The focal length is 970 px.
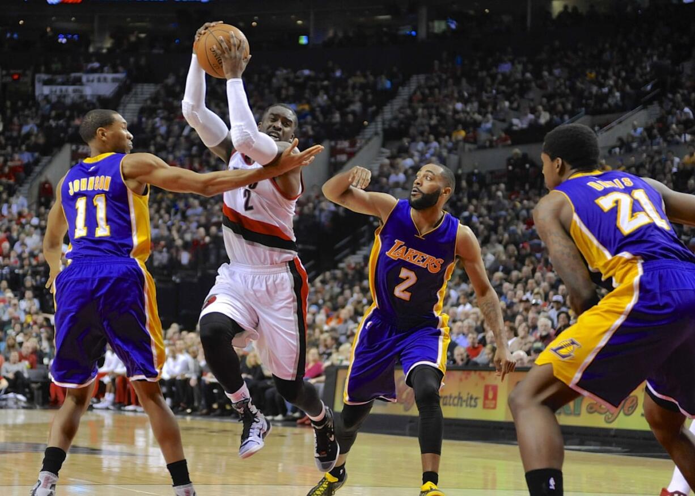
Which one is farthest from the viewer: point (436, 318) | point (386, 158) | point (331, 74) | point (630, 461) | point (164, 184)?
point (331, 74)

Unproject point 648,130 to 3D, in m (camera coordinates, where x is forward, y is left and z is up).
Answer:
(20.47, -6.35, 2.47)

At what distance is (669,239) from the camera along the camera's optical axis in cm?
445

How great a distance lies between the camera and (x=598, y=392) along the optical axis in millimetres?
4305

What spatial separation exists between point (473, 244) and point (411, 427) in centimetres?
707

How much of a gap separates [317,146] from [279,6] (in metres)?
29.7

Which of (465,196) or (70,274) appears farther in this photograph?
(465,196)

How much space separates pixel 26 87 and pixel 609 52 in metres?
18.9

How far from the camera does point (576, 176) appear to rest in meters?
4.64

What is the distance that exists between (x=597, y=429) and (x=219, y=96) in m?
20.9

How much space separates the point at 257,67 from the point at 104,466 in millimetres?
24560

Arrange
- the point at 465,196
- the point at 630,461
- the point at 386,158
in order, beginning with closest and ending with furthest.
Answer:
the point at 630,461 → the point at 465,196 → the point at 386,158

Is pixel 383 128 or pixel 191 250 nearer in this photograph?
pixel 191 250

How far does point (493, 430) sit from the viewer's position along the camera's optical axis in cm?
1234

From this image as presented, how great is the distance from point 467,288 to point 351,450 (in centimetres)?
685

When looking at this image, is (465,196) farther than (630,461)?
Yes

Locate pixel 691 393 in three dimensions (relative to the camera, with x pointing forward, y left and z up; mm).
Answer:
(4594, -1626, -688)

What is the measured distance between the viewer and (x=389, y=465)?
30.2 ft

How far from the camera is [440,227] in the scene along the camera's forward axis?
6.66 m

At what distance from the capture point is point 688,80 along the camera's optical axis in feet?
72.9

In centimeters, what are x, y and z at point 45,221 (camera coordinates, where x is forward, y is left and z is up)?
(2509, 781, 70)

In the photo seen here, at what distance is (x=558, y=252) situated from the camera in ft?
14.3

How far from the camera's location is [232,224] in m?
6.13
